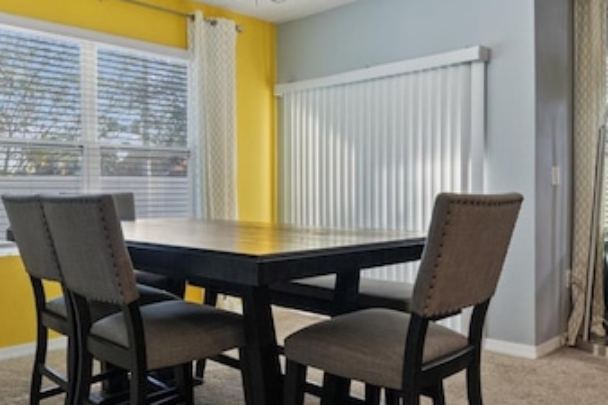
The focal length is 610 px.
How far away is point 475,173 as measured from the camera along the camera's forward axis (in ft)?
12.0

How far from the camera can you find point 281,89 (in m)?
4.86

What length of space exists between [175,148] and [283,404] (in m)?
2.78

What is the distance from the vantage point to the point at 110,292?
1.73 m

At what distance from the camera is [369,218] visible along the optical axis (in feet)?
14.2

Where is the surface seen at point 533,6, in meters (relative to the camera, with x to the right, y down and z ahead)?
(1.31, -1.12, 3.43)

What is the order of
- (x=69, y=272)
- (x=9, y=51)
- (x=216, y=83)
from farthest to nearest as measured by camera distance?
1. (x=216, y=83)
2. (x=9, y=51)
3. (x=69, y=272)

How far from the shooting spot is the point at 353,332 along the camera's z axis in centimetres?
178

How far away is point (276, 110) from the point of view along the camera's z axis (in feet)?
16.3

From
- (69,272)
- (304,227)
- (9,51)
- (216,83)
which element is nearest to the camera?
(69,272)

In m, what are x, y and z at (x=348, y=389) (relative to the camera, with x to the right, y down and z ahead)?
(0.15, 0.63, 2.04)

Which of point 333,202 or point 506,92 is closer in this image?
point 506,92

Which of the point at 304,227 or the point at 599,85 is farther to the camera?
the point at 599,85

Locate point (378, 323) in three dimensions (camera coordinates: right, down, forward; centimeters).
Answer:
(23, 37, 185)

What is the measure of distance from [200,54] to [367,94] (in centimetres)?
122

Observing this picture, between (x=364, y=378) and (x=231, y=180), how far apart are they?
9.69 feet

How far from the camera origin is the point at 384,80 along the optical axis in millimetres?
4171

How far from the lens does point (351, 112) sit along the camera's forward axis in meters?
4.38

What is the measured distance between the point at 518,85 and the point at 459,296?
2.25 meters

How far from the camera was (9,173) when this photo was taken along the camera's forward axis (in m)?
3.52

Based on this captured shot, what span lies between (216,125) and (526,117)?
6.92ft

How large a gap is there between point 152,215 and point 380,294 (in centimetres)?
235

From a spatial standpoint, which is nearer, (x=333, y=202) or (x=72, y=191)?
(x=72, y=191)
